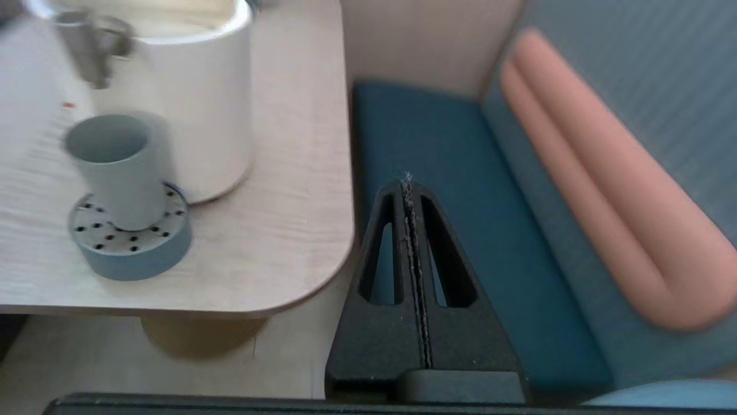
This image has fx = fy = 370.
Input: Which way does the cup have to go in the picture to reach the tap? Up or down?
a) down
b) up
Output: b
Input: In the image, is the round perforated drip tray located at [129, 255] up or down from the tap?
a) down
b) up
Output: a
